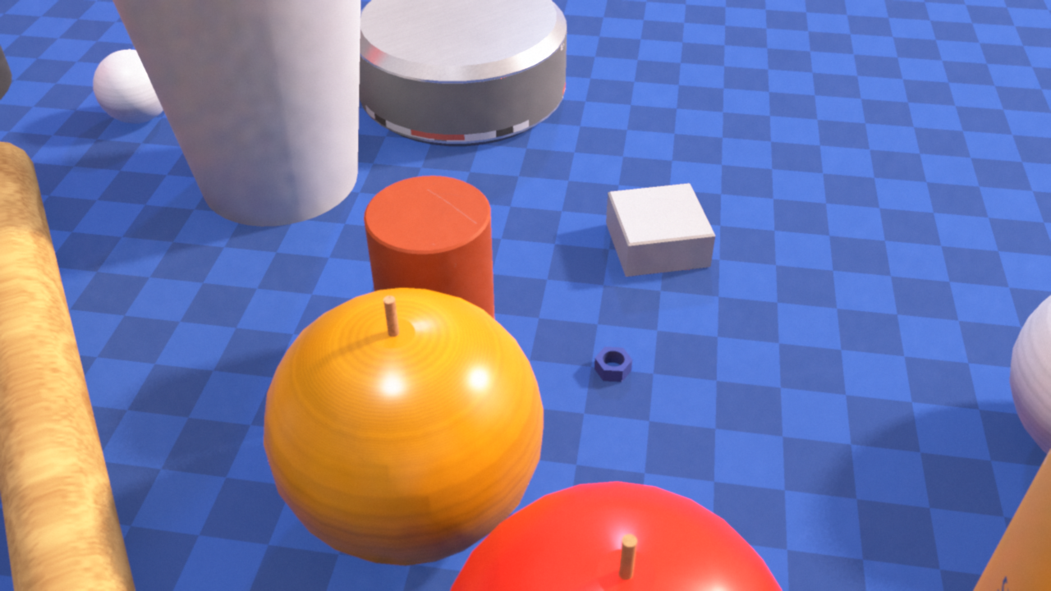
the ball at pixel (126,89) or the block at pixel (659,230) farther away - The ball
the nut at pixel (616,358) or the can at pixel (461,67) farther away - The can
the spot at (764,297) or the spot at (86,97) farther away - The spot at (86,97)
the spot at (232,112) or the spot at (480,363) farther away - The spot at (232,112)
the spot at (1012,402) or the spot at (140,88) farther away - The spot at (140,88)
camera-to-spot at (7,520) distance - 9.4 in
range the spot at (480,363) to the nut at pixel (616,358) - 3.4 in
